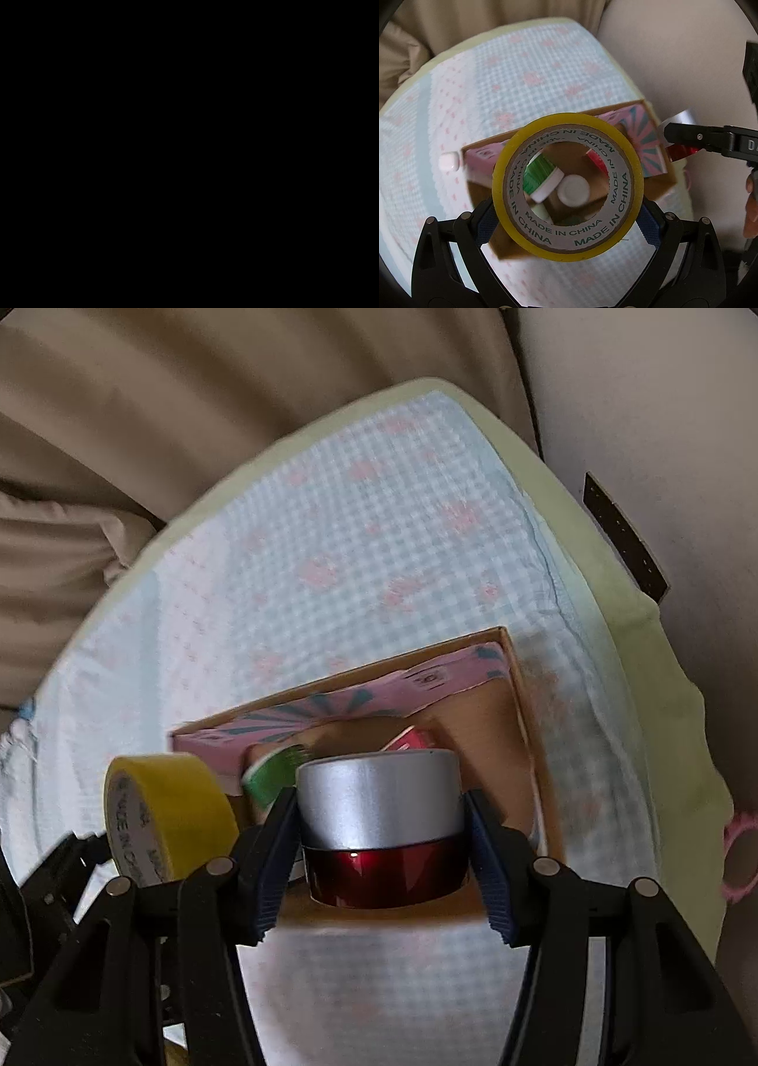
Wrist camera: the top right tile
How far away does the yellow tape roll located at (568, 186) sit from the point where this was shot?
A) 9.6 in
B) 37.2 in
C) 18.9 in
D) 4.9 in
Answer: A) 9.6 in
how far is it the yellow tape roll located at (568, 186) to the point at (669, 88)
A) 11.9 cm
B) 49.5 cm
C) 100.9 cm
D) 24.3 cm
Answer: B) 49.5 cm
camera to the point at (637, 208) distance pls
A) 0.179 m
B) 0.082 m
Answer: B) 0.082 m
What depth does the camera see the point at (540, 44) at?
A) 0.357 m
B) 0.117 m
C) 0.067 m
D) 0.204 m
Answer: A) 0.357 m
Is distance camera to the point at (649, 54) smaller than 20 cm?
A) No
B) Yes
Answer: A) No
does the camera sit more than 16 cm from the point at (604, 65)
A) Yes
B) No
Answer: A) Yes
